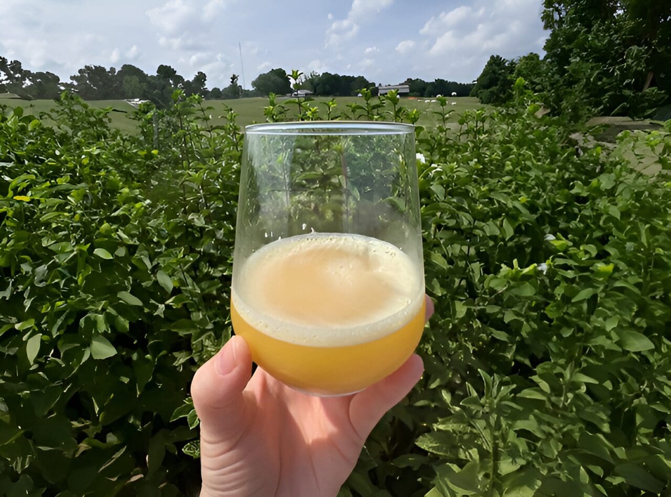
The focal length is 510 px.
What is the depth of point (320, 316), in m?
0.209
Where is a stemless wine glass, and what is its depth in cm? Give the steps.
Location: (329, 252)
Edges: (327, 395), (329, 121)
Size in the image = sqrt((329 - 327)^2 + (395 - 121)^2) = 274 px
Real size: about 12.4 cm
Distance = focal length * real size / size in the image = 510 * 12.4 / 274 = 23.1 cm
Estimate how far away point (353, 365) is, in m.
0.212
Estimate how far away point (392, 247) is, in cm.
25.2
